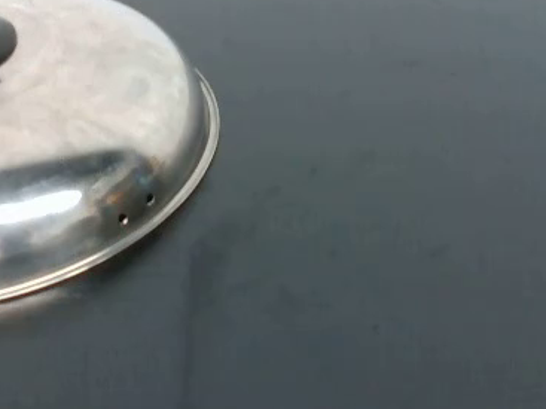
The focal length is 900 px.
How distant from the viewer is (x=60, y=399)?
31.1cm

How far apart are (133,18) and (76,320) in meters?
0.160

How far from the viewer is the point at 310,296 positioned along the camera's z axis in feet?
1.136

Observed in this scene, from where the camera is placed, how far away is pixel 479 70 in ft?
1.535

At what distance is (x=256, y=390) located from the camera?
1.023 feet

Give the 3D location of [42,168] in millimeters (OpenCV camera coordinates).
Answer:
(-89, -14, 347)

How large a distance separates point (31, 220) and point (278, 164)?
120mm

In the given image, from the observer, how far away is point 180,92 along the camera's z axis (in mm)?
400

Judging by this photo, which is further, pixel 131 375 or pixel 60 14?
pixel 60 14

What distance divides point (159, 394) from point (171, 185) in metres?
0.106

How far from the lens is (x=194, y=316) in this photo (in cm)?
33.9

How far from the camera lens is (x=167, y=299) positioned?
0.346 meters

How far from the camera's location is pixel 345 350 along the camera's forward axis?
325 mm

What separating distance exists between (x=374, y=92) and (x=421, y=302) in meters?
0.145

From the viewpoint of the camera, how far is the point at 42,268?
0.350 meters

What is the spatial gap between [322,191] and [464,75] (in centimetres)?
11.9

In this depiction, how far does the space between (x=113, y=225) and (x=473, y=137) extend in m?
0.173

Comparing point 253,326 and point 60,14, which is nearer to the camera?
point 253,326

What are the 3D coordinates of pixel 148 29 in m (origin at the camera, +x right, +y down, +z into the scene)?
(-0.058, -0.082, 0.425)

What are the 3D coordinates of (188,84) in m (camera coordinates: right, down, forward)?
(-0.038, -0.055, 0.411)
